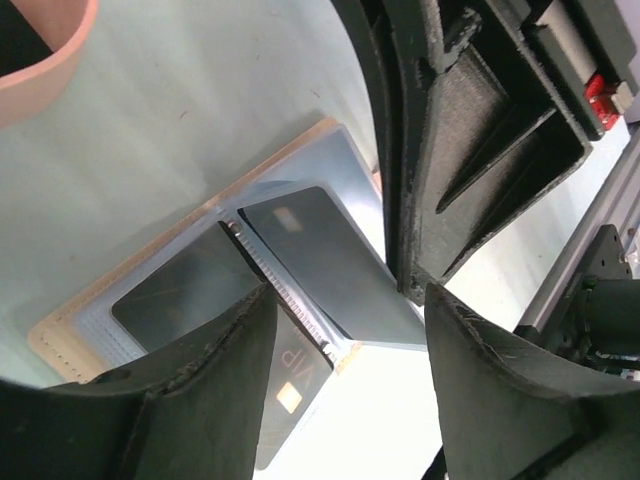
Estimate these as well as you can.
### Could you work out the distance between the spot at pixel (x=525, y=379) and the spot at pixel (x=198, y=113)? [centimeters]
16.6 centimeters

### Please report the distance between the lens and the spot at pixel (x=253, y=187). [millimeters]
187 millimeters

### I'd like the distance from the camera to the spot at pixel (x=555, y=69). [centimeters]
11.9 centimeters

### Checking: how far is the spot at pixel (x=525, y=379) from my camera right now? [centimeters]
6.6 centimeters

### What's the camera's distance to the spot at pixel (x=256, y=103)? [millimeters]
203 millimeters

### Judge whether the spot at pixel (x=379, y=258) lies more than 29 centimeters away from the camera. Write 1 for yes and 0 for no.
0

